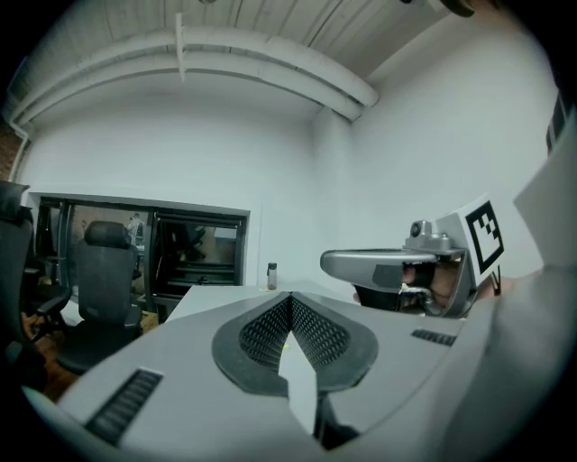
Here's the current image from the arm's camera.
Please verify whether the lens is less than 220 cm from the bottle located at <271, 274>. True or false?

true

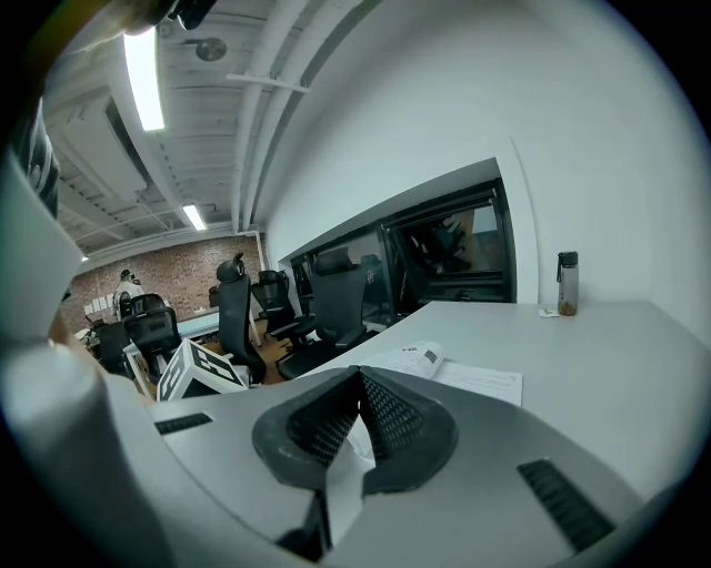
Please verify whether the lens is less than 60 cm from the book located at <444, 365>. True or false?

true

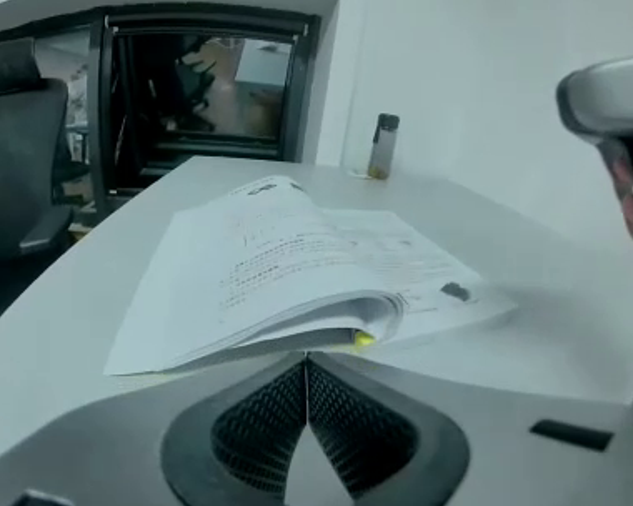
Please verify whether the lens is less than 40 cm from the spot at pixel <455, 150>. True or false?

false

